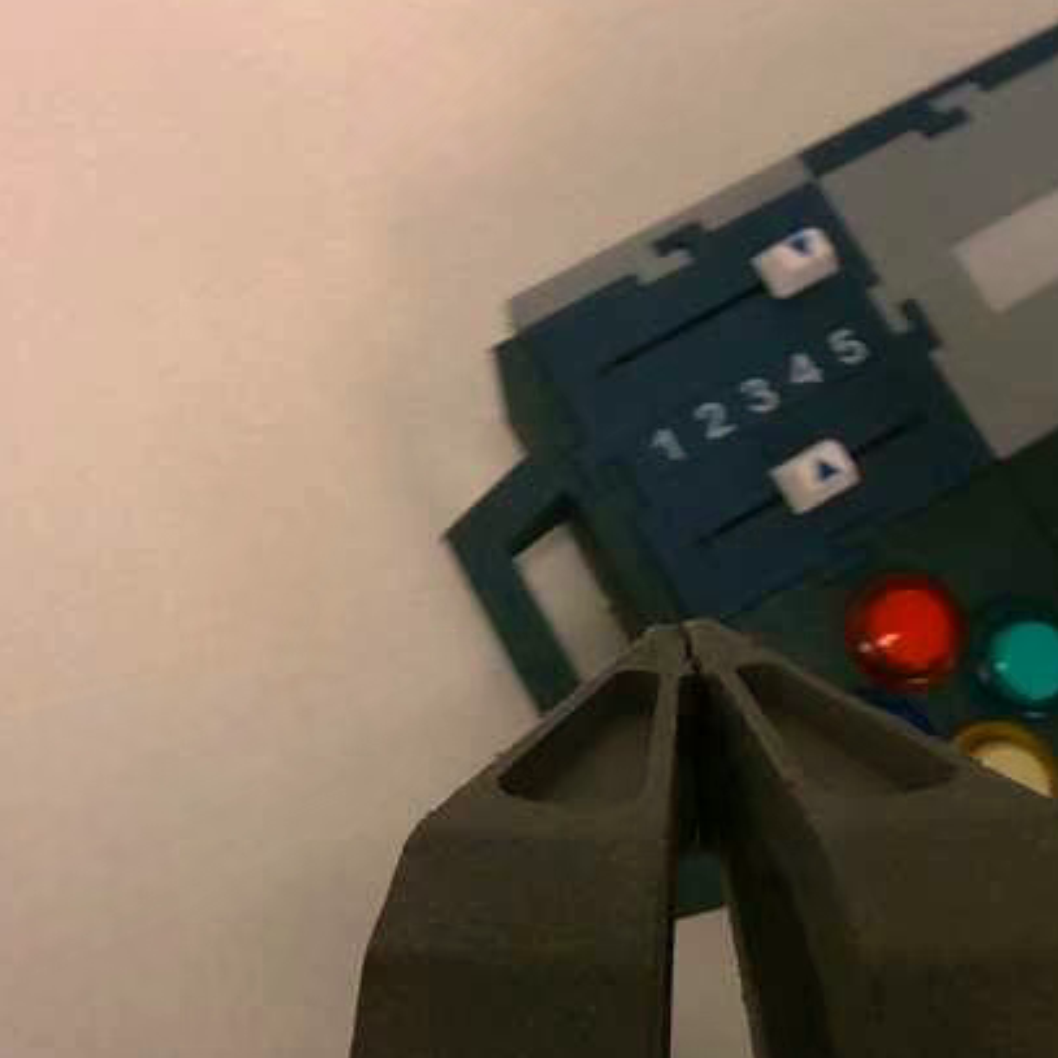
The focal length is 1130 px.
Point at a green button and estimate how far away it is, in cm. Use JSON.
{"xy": [1030, 664], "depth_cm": 30.6}
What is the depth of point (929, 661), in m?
0.305
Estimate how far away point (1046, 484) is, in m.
0.326
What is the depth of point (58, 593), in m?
0.362
